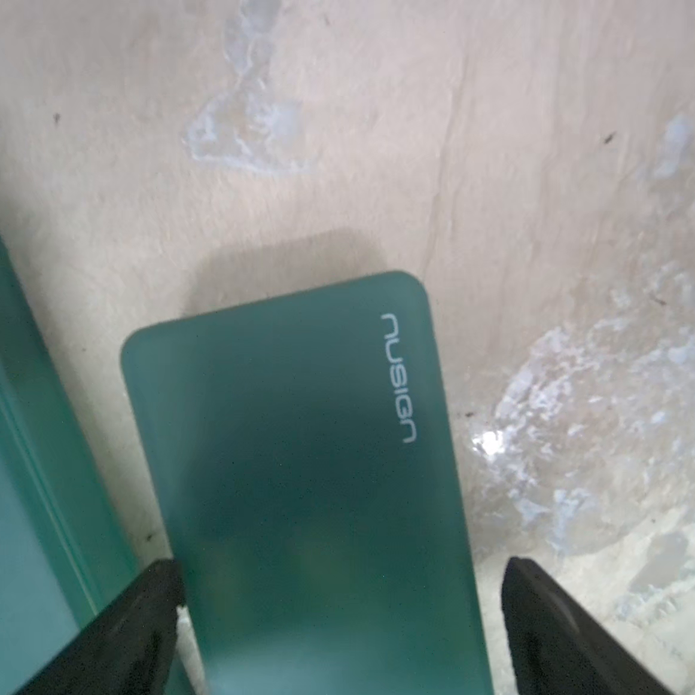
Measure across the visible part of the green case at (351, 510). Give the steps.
Physical size ≈ 6.8 cm
Edge pixels: (170, 542), (460, 491)
Size in the image = √((460 − 170)² + (542 − 491)²) = 294 px
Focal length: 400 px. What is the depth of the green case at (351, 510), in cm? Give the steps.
Depth = focal length × physical size / size in the image = 400 × 6.8 / 294 = 9.3 cm
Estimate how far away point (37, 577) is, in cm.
9.4
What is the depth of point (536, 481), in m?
0.120
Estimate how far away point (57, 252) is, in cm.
10.8
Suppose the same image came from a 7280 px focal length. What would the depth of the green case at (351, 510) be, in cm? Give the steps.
Depth = focal length × physical size / size in the image = 7280 × 6.8 / 294 = 168.4 cm
